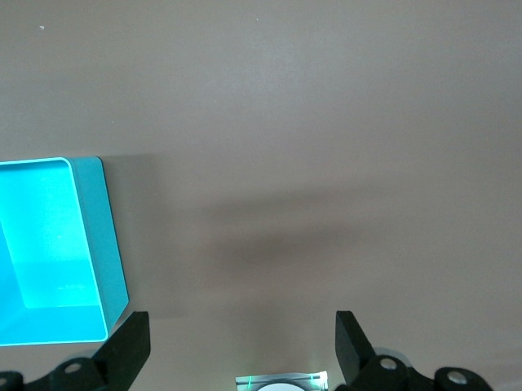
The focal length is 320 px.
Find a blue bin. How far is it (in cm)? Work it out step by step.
Pixel: (64, 295)
Endpoints: (64, 158), (64, 342)
Apparent span = 342 - 158 = 184 px
True span: about 32.9 cm
Distance = focal length * true span / apparent span = 320 * 32.9 / 184 = 57.2 cm
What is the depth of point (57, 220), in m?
0.593
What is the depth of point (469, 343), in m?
0.638
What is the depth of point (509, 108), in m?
0.520
